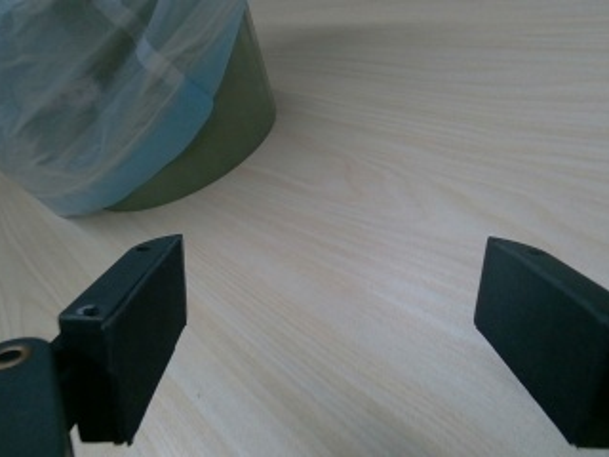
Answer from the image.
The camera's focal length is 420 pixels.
the point at (75, 160) to the point at (210, 364) depth separation: 6.1 cm.
the dark green bin near (219, 143) depth estimate: 26.4 cm.
depth of the point at (120, 44): 20.1 cm.
